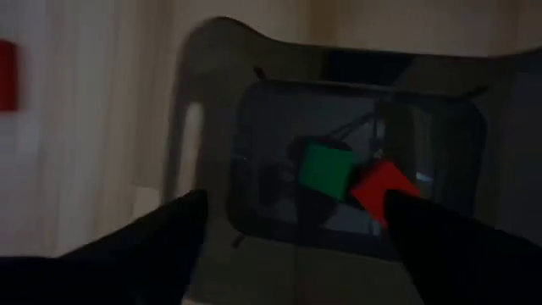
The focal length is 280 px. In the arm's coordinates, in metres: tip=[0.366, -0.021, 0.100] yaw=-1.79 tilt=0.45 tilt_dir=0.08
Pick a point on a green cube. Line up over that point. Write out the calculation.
Green cube: at (328, 162)
Spot straight below the gripper: (305, 190)
Offset right in the picture ~ 0.016 m
Offset up in the picture ~ 0.020 m
Picture right, in the arm's axes = (cos(yaw), sin(yaw)) = (cos(-1.79), sin(-1.79)) = (-0.217, -0.976)
Picture up, in the arm's axes = (-sin(yaw), cos(yaw)) = (0.976, -0.217)
Move = offset right * picture right + offset up * picture up = 0.016 * (-0.217, -0.976) + 0.020 * (0.976, -0.217) = (0.016, -0.020) m
Goal = tip + move = (0.366, -0.021) + (0.016, -0.020) = (0.382, -0.041) m
Length of the move = sqrt(0.016**2 + (-0.020)**2) = 0.026 m
Already lined up (within 0.02 m)? 0.026 >= 0.02, so no
